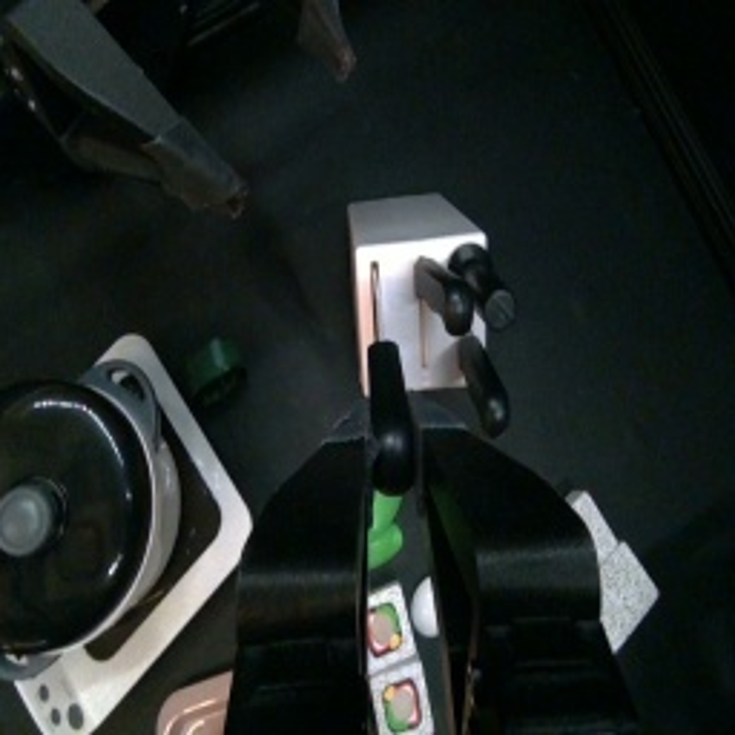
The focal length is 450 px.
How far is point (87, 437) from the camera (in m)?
0.250
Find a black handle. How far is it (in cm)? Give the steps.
Location: (389, 432)
Edges: (372, 419), (413, 418)
Span in the image = √((413 - 372)² + (419 - 418)²) = 41 px
Real span ≈ 1.1 cm
Depth = focal length · real span / span in the image = 450 · 1.1 / 41 = 12.1 cm
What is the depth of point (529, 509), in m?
0.080
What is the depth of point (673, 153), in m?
0.396
